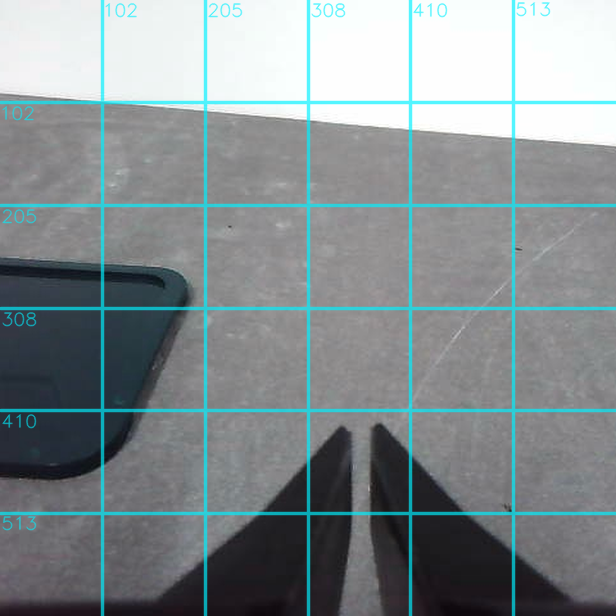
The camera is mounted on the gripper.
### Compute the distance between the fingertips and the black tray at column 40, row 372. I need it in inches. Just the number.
9.2

